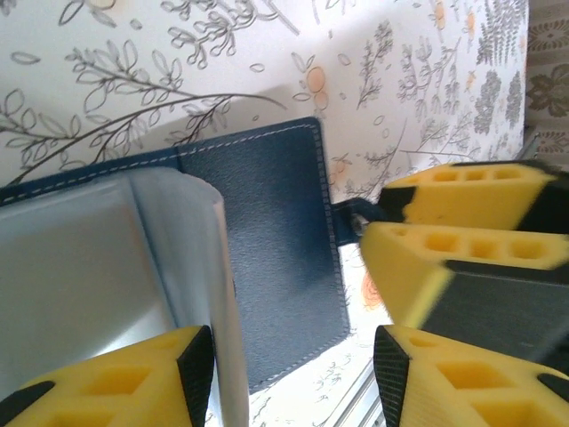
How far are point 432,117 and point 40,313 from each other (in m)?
0.26

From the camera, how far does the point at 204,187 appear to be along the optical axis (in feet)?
0.30

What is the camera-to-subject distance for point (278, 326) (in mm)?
144

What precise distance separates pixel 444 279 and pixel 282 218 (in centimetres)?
6.3

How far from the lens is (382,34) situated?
0.637 feet

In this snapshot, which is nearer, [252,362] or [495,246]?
[495,246]

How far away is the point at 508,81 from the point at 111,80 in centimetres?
39.9

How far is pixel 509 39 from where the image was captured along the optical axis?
1.127 ft

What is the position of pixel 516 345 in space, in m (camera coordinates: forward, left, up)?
(0.101, -0.068, -0.039)

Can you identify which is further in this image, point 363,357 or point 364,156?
point 363,357

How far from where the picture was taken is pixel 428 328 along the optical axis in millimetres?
112

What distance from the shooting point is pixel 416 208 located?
0.15 metres

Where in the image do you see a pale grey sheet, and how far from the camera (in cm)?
(89, 277), 10.0 cm

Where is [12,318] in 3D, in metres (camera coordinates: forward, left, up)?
(0.090, 0.072, -0.028)

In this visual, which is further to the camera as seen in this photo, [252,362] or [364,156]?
[364,156]

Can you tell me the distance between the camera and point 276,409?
0.18 meters

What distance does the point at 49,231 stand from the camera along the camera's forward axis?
0.09 meters

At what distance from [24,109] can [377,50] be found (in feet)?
0.56
